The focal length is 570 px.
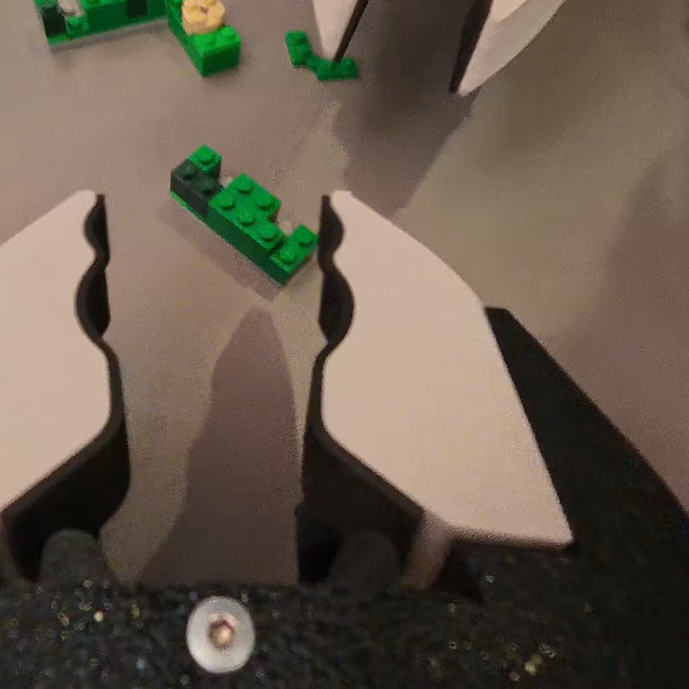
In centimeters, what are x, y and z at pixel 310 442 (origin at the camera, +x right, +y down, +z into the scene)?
(-0.5, 1.2, 8.0)

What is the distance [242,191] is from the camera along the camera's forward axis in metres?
0.166

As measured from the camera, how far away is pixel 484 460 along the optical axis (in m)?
0.078

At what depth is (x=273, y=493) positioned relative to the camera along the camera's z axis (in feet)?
0.517

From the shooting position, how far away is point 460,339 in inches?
3.69

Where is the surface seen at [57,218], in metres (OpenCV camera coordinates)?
(-0.056, -0.025, 0.101)

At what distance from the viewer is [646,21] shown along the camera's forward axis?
0.266 metres

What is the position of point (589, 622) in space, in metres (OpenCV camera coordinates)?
(0.021, 0.025, 0.067)

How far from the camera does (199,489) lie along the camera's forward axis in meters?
0.153

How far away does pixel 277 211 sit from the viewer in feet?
0.555

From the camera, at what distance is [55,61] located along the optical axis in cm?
18.1

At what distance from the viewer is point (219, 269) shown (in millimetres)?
173
